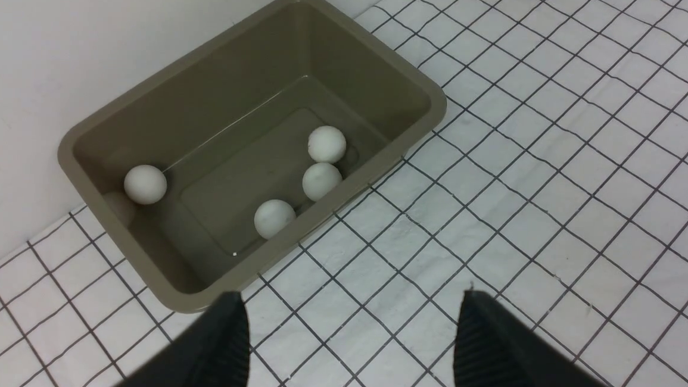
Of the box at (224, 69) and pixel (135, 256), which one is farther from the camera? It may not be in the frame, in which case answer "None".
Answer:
The box at (224, 69)
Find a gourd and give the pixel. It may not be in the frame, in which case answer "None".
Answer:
None
